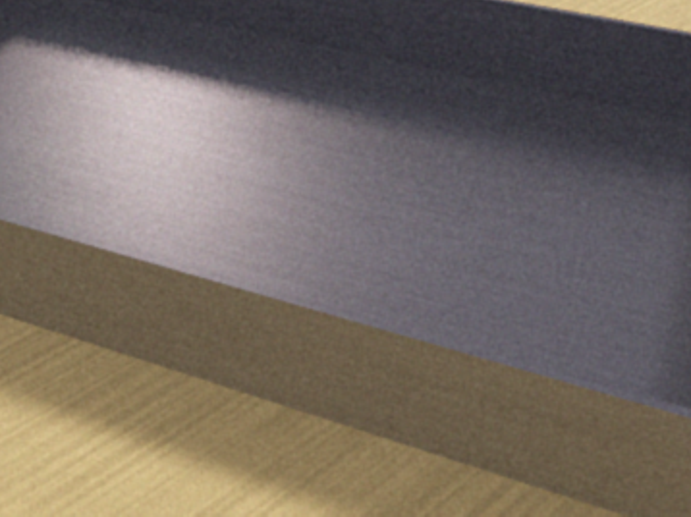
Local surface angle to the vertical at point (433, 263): 90°
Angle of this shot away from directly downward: 51°
